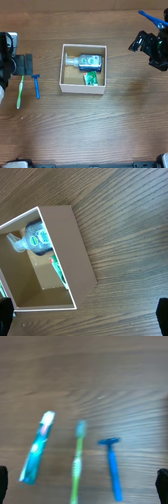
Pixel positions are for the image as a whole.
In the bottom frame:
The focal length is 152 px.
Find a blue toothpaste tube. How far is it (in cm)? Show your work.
Pixel: (37, 448)
Edges: (26, 483), (50, 410)
Size in pixels = sqrt((50 - 26)**2 + (483 - 410)**2) = 77 px
Actual size ~ 15.3 cm
Depth = focal length * actual size / size in pixels = 152 * 15.3 / 77 = 30.2 cm
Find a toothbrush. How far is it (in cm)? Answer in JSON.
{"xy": [79, 452], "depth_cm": 30.4}
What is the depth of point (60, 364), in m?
0.341
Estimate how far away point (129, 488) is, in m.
0.283
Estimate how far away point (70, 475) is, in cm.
29.9
